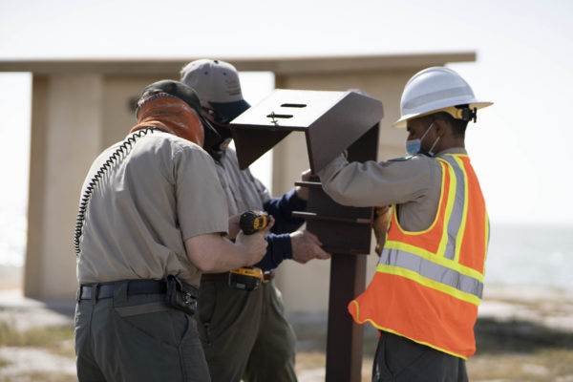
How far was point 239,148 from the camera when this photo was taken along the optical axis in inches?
228

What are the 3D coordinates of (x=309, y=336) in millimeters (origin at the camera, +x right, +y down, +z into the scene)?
(310, 1931, 15875)

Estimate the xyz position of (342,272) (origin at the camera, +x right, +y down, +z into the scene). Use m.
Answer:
(0.29, 0.42, 6.23)

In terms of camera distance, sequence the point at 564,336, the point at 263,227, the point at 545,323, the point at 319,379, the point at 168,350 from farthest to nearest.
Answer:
the point at 545,323
the point at 564,336
the point at 319,379
the point at 263,227
the point at 168,350

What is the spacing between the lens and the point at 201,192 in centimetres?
451

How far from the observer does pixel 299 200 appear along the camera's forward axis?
23.5 feet

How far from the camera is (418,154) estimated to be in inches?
208

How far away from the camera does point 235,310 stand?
20.9 feet

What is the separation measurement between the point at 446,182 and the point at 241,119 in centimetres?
99

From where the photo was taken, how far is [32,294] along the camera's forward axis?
20687mm

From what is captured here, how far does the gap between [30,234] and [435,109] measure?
16360 mm

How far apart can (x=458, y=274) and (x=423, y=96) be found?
87cm

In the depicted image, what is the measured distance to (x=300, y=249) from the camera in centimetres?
626

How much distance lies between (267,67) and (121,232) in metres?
14.5

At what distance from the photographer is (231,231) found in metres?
6.15

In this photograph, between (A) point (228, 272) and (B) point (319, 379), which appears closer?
(A) point (228, 272)

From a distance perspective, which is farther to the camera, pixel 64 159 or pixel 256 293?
pixel 64 159

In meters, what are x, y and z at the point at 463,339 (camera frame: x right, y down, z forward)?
(0.75, 0.63, 5.05)

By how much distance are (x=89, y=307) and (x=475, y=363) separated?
964 centimetres

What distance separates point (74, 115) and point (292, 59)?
15.1 feet

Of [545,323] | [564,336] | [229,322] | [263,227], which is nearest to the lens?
[263,227]

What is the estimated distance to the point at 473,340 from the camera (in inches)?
203

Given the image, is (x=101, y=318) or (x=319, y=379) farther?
(x=319, y=379)
